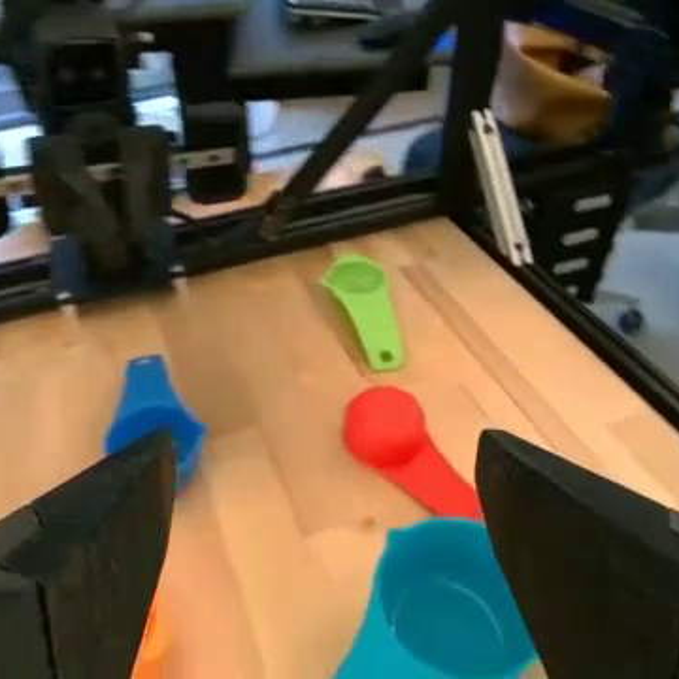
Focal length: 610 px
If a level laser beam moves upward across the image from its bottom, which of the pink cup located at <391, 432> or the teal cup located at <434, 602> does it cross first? the teal cup
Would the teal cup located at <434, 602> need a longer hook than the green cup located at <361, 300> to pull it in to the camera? no
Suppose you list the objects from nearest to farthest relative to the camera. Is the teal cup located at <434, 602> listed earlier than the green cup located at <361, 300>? yes
